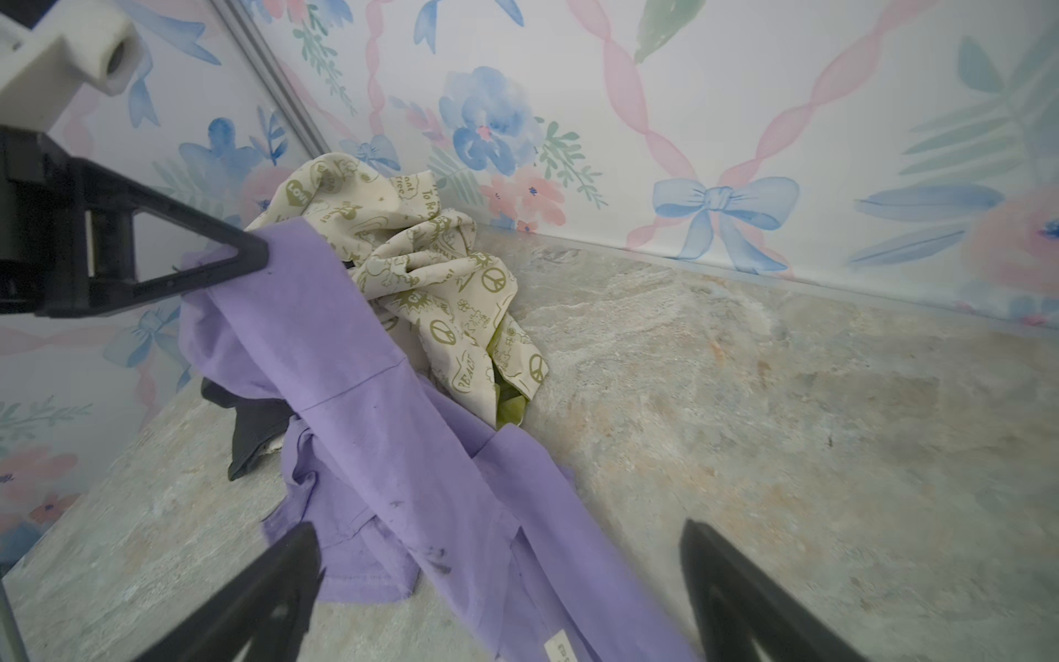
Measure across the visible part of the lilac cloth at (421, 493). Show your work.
Actual size ≈ 22.3 cm
Endpoints: (325, 577), (492, 432)
Apparent size = √((492 - 325)² + (577 - 432)²) = 221 px
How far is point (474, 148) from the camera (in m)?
0.539
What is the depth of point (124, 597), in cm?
41.2
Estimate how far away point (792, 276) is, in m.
0.437
